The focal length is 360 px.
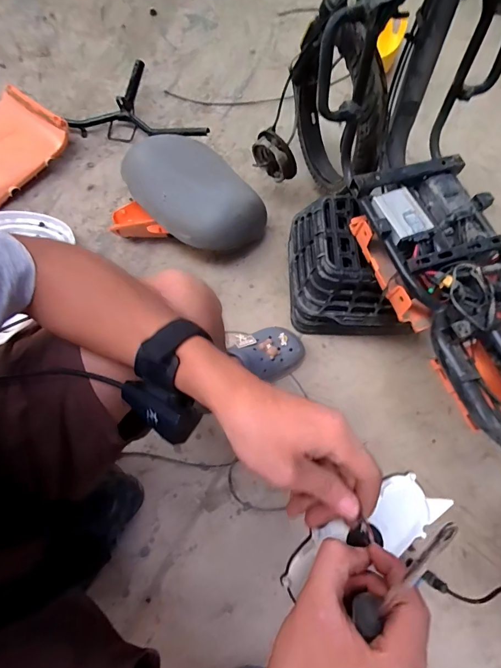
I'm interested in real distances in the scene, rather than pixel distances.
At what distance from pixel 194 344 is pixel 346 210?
0.540 metres

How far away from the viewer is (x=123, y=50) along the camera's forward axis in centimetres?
107.2

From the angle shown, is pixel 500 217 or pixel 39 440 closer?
pixel 39 440

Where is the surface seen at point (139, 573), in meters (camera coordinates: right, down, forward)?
(-0.192, 0.421, 0.675)

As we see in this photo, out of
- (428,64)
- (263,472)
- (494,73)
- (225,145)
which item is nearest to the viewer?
(263,472)

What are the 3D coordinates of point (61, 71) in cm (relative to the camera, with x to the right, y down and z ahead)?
(-53.1, -74.8, 101.7)

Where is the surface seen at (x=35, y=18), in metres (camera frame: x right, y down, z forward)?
(-0.634, -0.942, 1.062)

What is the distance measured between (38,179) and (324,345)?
0.884 m

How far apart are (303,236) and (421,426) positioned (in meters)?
0.472

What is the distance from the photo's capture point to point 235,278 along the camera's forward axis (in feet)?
2.889

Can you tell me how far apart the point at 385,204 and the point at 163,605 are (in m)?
0.791

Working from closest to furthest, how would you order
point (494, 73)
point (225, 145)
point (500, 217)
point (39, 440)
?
point (39, 440), point (494, 73), point (500, 217), point (225, 145)

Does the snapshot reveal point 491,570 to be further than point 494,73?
Yes

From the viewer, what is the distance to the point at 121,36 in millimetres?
1078

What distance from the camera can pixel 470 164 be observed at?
1028 millimetres

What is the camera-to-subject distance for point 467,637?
0.635 meters

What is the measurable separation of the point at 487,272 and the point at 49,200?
1019mm

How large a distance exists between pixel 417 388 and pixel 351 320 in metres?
0.222

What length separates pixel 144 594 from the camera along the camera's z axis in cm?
66.3

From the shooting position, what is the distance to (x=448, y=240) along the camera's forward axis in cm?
62.7

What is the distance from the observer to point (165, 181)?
2.568 feet

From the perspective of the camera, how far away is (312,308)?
721 millimetres

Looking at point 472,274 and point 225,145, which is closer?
point 472,274
